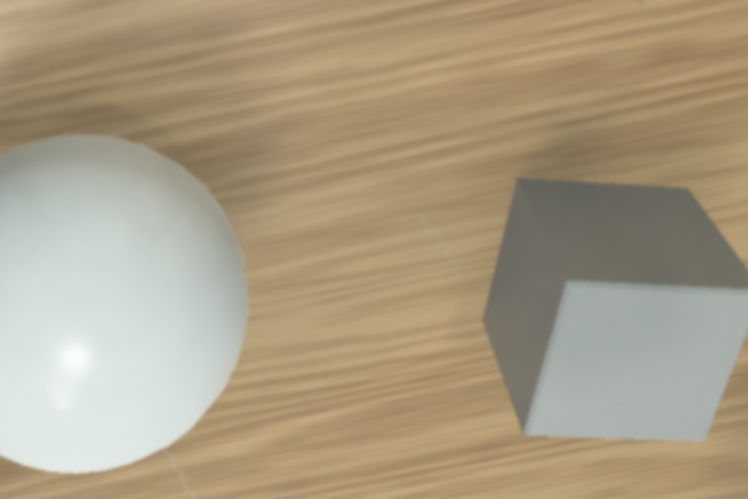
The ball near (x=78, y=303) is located 3.7 centimetres from the end effector's fingertips.
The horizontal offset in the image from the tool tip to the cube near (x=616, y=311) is 3.3 centimetres to the right.
